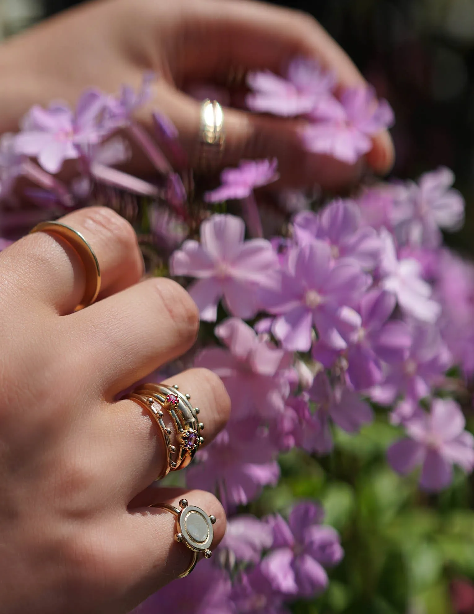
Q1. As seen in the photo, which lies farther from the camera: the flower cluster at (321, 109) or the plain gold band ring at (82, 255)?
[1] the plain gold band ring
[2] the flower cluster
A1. 2

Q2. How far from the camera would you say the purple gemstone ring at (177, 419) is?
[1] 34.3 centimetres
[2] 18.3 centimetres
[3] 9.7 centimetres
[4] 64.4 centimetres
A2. 2

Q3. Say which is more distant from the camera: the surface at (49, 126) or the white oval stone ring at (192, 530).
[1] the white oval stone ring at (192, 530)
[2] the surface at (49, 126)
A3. 2

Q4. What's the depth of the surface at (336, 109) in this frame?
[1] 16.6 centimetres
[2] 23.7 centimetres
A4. 2

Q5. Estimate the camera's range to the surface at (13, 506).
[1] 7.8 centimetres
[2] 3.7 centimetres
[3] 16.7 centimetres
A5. 3

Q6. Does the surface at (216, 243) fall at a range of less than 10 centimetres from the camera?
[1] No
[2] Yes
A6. 1

